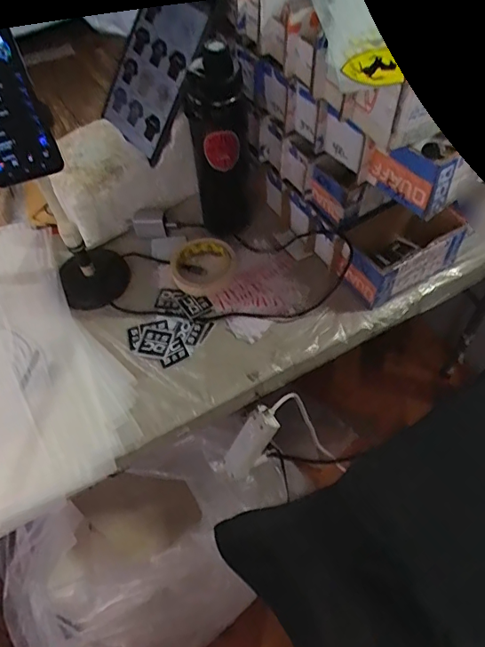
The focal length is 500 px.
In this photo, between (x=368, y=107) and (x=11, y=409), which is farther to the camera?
(x=11, y=409)

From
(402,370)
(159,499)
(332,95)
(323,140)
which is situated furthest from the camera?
(402,370)

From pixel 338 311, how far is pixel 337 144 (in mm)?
217

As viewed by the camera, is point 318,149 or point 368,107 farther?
point 318,149

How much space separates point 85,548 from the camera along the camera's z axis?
2.944 feet

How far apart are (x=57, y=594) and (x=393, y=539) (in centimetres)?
58.3

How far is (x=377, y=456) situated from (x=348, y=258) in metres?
0.306

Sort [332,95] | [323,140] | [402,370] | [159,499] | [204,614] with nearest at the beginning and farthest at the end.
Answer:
[332,95] < [323,140] < [204,614] < [159,499] < [402,370]

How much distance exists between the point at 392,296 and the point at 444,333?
0.812 metres

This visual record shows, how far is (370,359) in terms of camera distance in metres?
1.467

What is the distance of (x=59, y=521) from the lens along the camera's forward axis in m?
0.903

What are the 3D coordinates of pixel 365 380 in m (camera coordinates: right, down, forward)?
(0.370, 0.172, 1.502)

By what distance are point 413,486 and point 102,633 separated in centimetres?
57.6

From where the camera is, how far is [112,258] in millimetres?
767

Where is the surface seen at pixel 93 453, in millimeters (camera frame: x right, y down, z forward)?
(-174, 152, 584)

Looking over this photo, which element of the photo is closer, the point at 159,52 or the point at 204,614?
the point at 159,52

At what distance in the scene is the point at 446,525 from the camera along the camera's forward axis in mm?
412

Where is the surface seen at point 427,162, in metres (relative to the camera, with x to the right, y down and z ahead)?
(0.190, -0.165, 0.512)

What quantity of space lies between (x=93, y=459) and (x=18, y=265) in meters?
0.385

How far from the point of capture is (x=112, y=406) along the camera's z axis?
61.6 cm

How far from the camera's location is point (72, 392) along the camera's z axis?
62.8 cm

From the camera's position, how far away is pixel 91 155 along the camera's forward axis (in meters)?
0.765

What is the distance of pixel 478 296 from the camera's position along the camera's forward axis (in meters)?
1.092
